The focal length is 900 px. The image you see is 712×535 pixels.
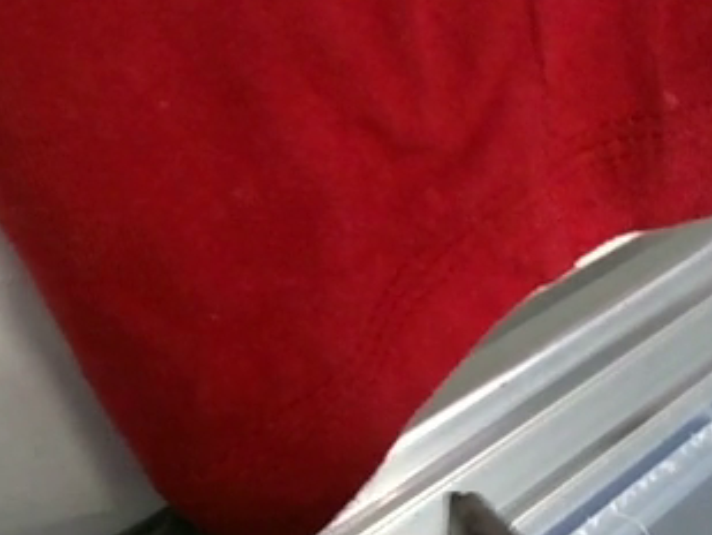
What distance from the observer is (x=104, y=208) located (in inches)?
4.34

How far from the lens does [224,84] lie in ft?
0.377

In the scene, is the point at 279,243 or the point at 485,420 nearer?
the point at 279,243

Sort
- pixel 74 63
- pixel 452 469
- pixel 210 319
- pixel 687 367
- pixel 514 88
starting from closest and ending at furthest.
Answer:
pixel 74 63 < pixel 210 319 < pixel 514 88 < pixel 452 469 < pixel 687 367

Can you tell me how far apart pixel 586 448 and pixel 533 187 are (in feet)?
0.302

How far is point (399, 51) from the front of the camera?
0.130 m

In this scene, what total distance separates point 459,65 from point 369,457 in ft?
0.205

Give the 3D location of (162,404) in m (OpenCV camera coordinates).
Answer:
(-0.027, 0.019, 0.124)

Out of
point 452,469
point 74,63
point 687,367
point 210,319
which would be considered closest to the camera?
point 74,63

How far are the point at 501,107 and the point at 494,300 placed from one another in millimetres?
33

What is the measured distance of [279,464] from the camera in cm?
13.4

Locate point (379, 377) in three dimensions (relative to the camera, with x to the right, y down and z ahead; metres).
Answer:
(0.004, 0.017, 0.141)

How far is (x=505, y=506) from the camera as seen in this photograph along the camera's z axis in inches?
8.14

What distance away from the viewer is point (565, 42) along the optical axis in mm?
150

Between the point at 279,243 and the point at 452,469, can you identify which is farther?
the point at 452,469

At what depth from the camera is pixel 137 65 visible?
107 mm

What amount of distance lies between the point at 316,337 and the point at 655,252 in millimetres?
108

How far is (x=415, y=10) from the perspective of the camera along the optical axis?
129 mm

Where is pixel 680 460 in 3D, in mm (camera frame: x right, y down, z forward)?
(95, 56, 256)

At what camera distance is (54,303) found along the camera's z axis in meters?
0.114
